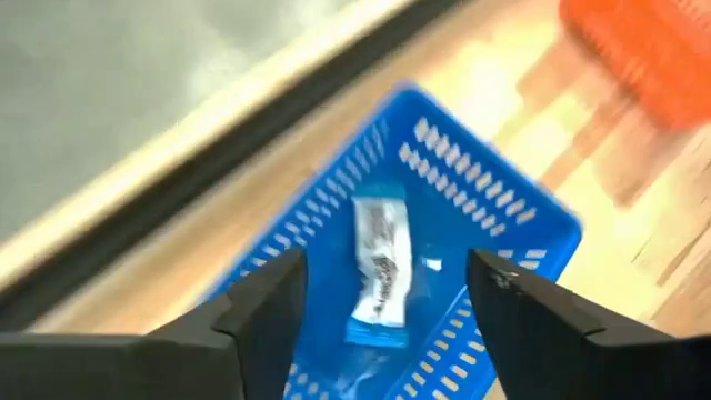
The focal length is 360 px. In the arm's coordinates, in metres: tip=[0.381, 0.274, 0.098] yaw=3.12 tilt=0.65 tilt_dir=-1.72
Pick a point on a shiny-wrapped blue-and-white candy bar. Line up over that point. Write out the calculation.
Shiny-wrapped blue-and-white candy bar: at (381, 270)
Spot straight below the gripper: (358, 287)
Gap right in the image ≈ 0.012 m
Gap up in the image ≈ 0.008 m
Image right, in the arm's axes = (cos(yaw), sin(yaw)) = (cos(3.12), sin(3.12)) = (-1.000, 0.022)
Image up, in the arm's axes = (-sin(yaw), cos(yaw)) = (-0.022, -1.000)
Move = gap right · image right + gap up · image up = 0.012 · (-1.000, 0.022) + 0.008 · (-0.022, -1.000) = (-0.012, -0.008) m
Target = tip + move = (0.381, 0.274) + (-0.012, -0.008) = (0.369, 0.266) m
Distance to move = √((-0.012)² + (-0.008)²) = 0.014 m
Lined up before moving (within 0.02 m)? 0.014 < 0.02, so yes
